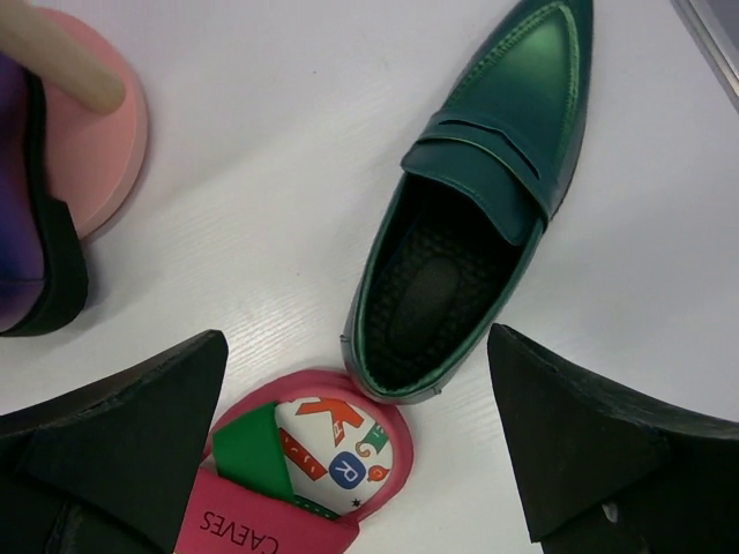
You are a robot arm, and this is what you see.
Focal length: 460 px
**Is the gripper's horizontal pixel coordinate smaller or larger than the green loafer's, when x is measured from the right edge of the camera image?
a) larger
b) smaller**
a

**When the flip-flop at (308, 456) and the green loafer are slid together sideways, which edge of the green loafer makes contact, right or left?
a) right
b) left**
b

